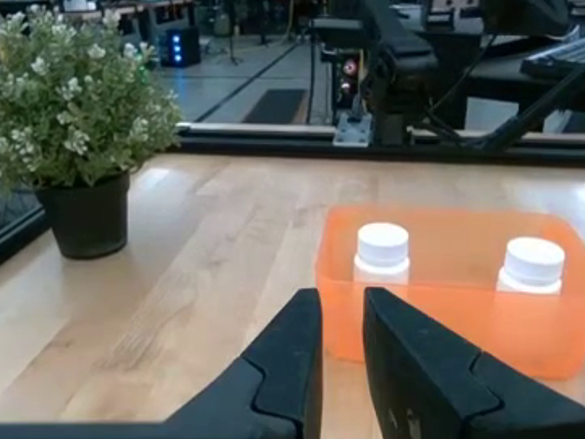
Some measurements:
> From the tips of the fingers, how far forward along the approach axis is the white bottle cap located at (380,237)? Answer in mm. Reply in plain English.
The forward distance from the fingertips along the gripper's axis to the white bottle cap located at (380,237) is 240 mm.
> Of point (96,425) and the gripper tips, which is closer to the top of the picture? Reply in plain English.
The gripper tips are closer to the top edge than point (96,425).
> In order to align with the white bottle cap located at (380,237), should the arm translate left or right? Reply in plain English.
Relative to the gripper, the white bottle cap located at (380,237) is on the right.
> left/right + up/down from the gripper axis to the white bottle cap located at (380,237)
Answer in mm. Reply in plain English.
To line the gripper up with the white bottle cap located at (380,237) in its own frame, it should move 51 mm right and 84 mm down.
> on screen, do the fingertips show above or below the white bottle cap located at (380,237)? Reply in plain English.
In the image, the fingertips are below the white bottle cap located at (380,237).
